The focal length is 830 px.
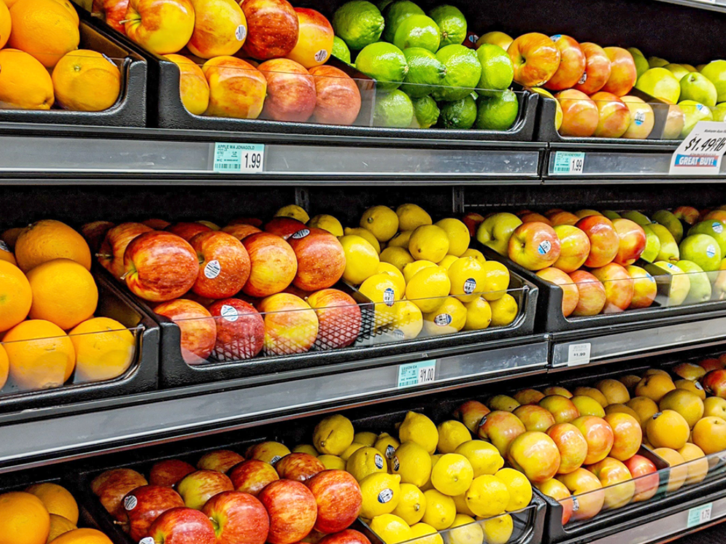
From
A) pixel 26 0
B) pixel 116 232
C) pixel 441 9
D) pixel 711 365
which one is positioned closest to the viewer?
pixel 26 0

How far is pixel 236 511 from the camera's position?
1347mm

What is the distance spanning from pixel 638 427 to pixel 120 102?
1.41 metres

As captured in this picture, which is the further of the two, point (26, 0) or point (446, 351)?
point (446, 351)

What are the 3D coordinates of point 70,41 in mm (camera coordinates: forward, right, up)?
(1220, -426, 337)

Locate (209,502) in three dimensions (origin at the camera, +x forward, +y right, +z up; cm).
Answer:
(139, -25, -38)

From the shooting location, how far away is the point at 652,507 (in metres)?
1.89

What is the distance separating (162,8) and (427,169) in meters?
0.52

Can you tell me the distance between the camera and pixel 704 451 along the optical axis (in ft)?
6.81

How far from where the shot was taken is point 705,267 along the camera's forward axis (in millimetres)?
2135

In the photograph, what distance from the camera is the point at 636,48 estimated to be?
2293 mm

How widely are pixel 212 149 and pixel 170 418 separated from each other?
16.0 inches

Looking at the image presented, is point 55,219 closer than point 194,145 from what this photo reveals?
No

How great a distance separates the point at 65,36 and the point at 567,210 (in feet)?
4.64

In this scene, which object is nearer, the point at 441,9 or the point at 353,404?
the point at 353,404

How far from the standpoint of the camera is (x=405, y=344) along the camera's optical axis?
149 centimetres

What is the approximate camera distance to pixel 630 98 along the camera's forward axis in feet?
6.27

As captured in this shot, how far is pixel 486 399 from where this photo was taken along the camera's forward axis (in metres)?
2.09

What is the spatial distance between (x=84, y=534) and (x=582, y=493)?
3.32 feet

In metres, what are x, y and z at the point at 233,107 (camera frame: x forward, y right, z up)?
(1.28, -0.20, 0.25)

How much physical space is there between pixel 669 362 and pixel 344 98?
163 centimetres

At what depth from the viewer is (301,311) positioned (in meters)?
1.37

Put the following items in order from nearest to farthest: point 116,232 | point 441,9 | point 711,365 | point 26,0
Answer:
1. point 26,0
2. point 116,232
3. point 441,9
4. point 711,365
